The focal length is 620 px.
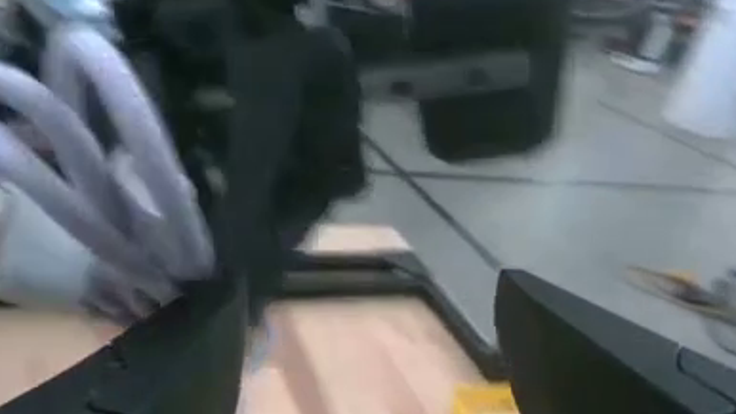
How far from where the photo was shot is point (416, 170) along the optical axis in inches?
148.87

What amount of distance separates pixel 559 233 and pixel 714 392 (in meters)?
3.477

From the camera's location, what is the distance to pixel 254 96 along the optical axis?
15.2 centimetres

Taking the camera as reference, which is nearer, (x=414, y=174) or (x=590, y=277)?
(x=590, y=277)

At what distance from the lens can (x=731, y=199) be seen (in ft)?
14.565

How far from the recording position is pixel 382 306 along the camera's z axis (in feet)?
2.549

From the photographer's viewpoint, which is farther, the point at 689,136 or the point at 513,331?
the point at 689,136

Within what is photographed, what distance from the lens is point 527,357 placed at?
9.8cm

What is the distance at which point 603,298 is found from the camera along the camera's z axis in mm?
2879

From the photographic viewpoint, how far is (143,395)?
0.203 feet

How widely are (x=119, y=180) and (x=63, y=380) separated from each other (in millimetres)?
30

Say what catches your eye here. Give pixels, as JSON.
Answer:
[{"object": "grey cable", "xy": [65, 201]}]

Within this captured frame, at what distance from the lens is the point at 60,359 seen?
55.4 centimetres

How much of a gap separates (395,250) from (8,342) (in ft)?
1.638

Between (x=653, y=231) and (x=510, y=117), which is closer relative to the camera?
(x=510, y=117)

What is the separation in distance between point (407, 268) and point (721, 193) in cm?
440.4

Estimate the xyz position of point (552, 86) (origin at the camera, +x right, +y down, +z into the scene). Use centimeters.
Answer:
(5.1, -3.3, 17.6)

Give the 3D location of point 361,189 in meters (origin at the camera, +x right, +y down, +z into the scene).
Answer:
(-0.002, -0.005, 0.187)
